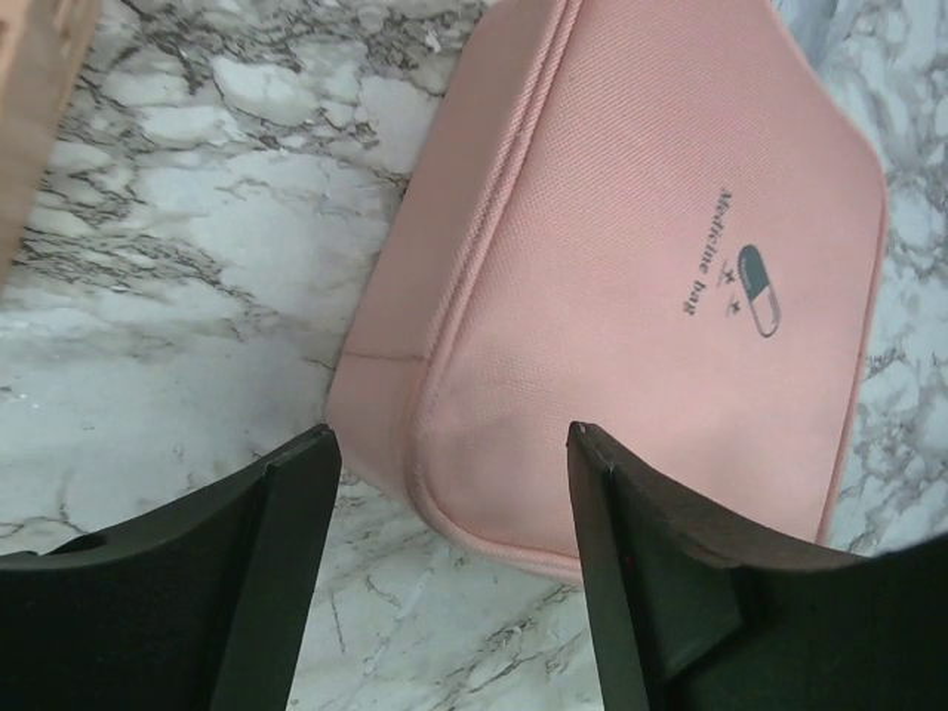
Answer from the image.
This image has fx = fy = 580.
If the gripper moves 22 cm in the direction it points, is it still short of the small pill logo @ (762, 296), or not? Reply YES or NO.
NO

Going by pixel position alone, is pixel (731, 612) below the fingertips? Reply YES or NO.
YES

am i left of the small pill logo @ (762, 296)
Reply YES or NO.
YES

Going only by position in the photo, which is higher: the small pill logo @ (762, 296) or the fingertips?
the small pill logo @ (762, 296)

